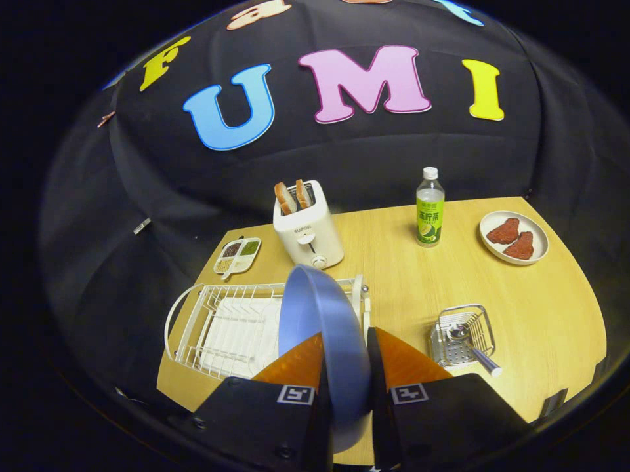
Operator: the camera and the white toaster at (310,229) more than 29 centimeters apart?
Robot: yes
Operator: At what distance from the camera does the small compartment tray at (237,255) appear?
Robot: 62.6 centimeters
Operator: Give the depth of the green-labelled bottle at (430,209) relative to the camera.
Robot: 39.2 centimeters
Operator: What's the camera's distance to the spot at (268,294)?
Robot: 48.6 centimeters
